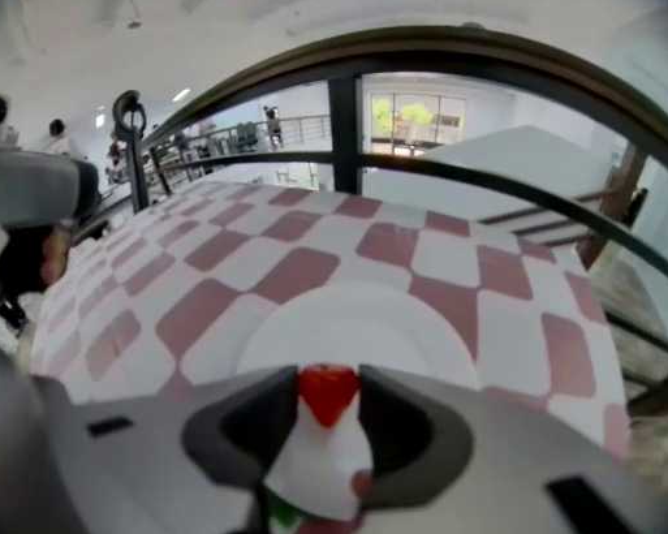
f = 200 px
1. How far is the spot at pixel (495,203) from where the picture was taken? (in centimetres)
About 137.1 cm.
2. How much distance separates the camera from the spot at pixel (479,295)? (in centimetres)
About 16.2 cm.
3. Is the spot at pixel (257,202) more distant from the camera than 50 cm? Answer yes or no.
No.
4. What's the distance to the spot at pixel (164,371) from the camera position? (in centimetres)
About 11.9 cm.
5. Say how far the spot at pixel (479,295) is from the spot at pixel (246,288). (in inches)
About 9.0 in.
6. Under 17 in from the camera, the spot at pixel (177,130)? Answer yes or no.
No.
